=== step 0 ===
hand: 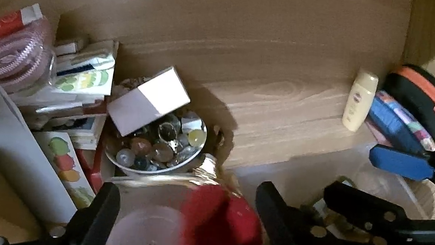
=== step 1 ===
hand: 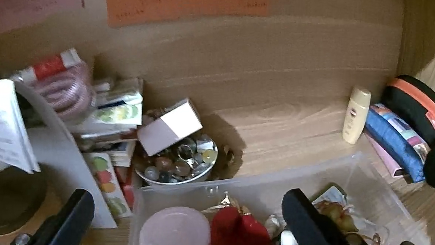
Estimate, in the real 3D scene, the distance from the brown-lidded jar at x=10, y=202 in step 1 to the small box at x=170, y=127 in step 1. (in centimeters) 18.5
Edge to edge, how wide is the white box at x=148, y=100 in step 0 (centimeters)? 3.4
